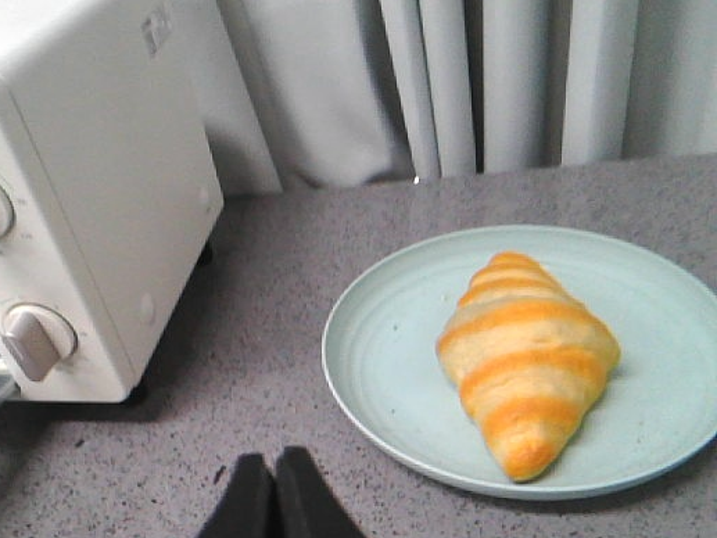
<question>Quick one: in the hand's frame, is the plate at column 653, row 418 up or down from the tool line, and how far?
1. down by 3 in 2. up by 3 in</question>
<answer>1</answer>
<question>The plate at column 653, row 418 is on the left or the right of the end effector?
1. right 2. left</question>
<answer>1</answer>
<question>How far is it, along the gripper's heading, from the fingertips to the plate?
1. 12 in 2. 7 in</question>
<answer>2</answer>
